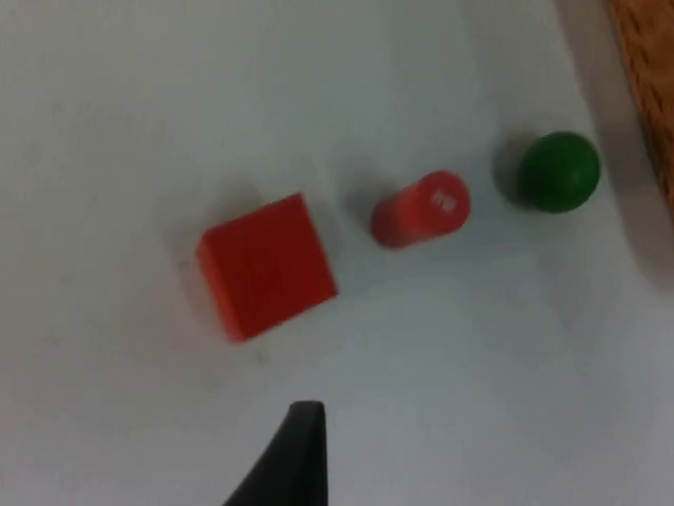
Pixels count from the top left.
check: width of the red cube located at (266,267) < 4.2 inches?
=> yes
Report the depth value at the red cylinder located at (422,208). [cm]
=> Its depth is about 28.5 centimeters.
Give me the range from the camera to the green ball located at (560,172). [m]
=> The depth is 0.350 meters.
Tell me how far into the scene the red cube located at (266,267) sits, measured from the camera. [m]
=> 0.278 meters, roughly.
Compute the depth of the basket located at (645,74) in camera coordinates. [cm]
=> Roughly 39.6 centimeters.
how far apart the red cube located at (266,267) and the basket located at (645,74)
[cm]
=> My estimate is 27.3 centimeters.
